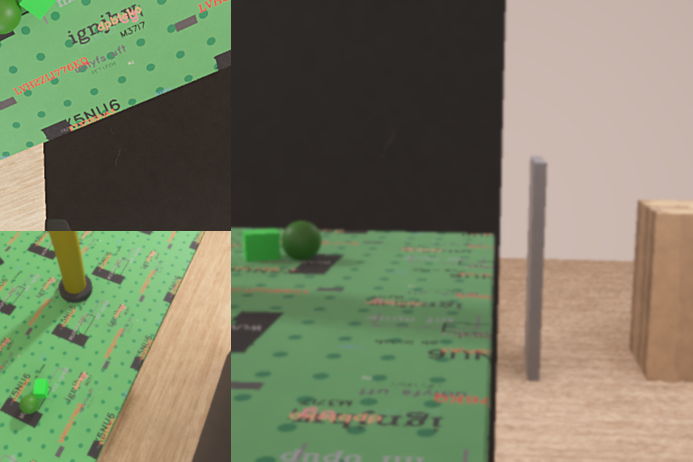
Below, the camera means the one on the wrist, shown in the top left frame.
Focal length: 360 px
Query: Say whether the ball near (0,12) is located less than 20 centimetres from the camera that shot this.
Options: No | Yes
Result: No
Query: What's the camera's distance to the spot at (114,213)?
Options: 41 centimetres | 12 centimetres | 76 centimetres | 22 centimetres
Result: 76 centimetres
Query: So how far away from us is the spot at (38,162) in this picture?
Options: 43 centimetres | 108 centimetres | 173 centimetres | 68 centimetres
Result: 173 centimetres
Query: ok so the spot at (65,99) and the spot at (218,120), which one is further away from the camera in this shot
Options: the spot at (65,99) | the spot at (218,120)
Result: the spot at (218,120)
